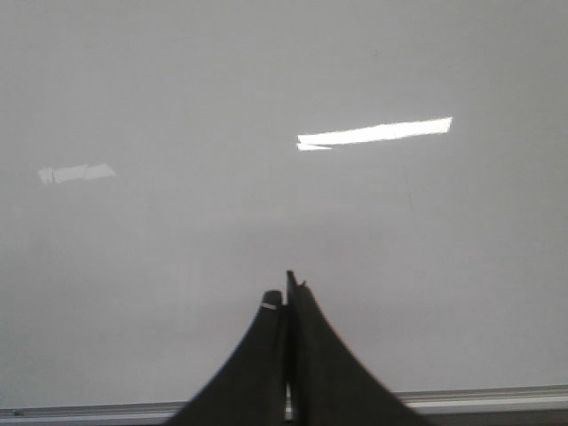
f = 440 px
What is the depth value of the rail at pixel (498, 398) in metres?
0.332 meters
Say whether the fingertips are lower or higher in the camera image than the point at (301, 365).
higher
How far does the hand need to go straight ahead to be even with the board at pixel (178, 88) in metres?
0.272 meters
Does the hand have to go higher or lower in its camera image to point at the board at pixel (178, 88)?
up
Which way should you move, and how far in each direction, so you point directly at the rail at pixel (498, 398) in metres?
0.159 meters right / 0.184 meters down
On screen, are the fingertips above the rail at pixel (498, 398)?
yes
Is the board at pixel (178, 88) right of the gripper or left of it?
left
